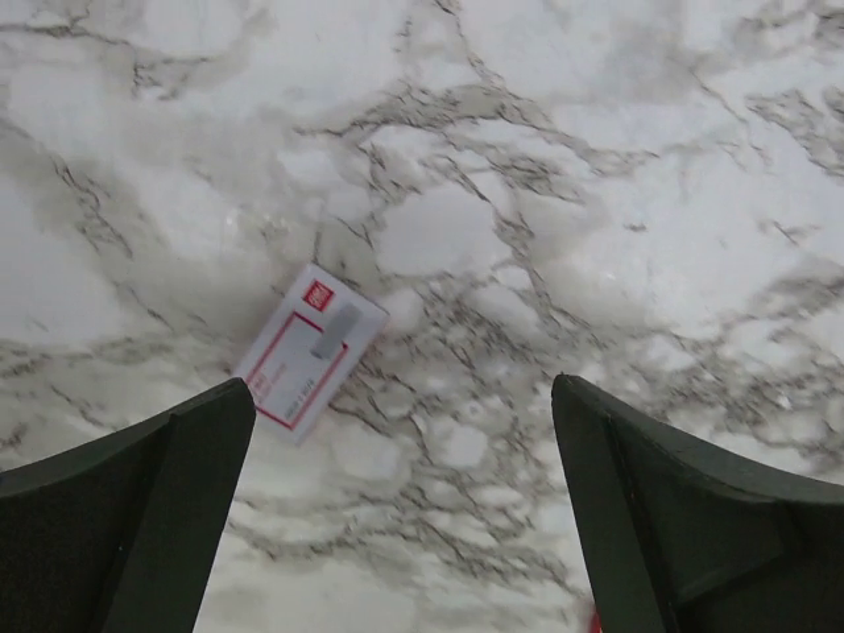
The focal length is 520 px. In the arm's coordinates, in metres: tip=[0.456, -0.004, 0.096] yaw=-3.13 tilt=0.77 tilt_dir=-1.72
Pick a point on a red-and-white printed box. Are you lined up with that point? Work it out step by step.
Red-and-white printed box: pixel (323, 326)
Where the gripper would land if lowered straight down: (380, 344)
Gap right in the picture ≈ -0.024 m
Gap up in the picture ≈ 0.010 m
Picture right, in the arm's axes = (cos(yaw), sin(yaw)) = (cos(-3.13), sin(-3.13)) = (-1.000, -0.012)
Picture up, in the arm's axes = (-sin(yaw), cos(yaw)) = (0.012, -1.000)
Move = gap right × picture right + gap up × picture up = -0.024 × (-1.000, -0.012) + 0.010 × (0.012, -1.000) = (0.024, -0.010) m
Target = tip + move = (0.456, -0.004) + (0.024, -0.010) = (0.480, -0.014) m
Length of the move = √(0.024² + (-0.010)²) = 0.026 m
Lined up (within 0.02 m)? 0.026 ≥ 0.02, so no
